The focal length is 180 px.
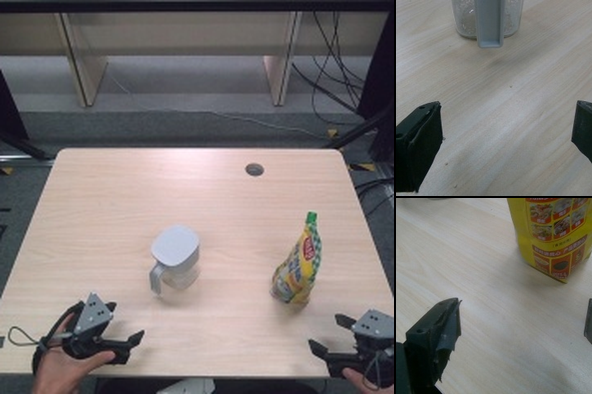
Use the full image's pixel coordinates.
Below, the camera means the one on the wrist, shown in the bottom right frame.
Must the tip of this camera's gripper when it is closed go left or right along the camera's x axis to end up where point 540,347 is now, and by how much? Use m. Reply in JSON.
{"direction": "right", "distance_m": 0.021}

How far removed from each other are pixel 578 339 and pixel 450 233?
19.9 cm

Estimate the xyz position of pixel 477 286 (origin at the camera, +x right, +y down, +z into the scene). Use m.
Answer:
(-0.017, -0.010, 0.184)

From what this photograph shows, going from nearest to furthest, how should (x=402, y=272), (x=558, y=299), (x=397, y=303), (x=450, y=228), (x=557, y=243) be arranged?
(x=557, y=243)
(x=558, y=299)
(x=397, y=303)
(x=402, y=272)
(x=450, y=228)

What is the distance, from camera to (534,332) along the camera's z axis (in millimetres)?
149

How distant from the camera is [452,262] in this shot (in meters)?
0.207

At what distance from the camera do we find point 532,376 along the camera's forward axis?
131mm

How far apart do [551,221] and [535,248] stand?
0.097 feet

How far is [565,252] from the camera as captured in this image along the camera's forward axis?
0.455ft

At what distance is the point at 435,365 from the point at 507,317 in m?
0.098

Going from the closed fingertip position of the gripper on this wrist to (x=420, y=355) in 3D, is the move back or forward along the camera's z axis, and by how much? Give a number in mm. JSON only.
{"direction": "back", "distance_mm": 46}

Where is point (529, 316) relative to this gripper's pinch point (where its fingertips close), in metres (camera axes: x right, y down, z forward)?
(0.016, 0.012, 0.046)

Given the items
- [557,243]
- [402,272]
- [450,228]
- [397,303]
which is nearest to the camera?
[557,243]

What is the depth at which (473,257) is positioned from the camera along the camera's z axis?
0.208m

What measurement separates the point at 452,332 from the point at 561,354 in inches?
3.67

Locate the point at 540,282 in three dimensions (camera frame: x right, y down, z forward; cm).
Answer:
(4.8, -1.4, 17.7)

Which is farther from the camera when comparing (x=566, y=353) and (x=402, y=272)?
(x=402, y=272)

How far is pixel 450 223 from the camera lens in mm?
250

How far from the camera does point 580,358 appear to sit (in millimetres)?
133

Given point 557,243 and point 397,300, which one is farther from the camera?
point 397,300

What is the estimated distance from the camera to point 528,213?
115mm

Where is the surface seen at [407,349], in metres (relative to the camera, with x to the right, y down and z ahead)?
(-0.031, 0.019, 0.066)

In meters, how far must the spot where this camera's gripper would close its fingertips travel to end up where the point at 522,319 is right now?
0.049

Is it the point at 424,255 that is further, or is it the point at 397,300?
the point at 424,255

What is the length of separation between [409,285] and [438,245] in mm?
65

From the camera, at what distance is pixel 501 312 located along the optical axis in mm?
163

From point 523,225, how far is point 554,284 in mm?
71
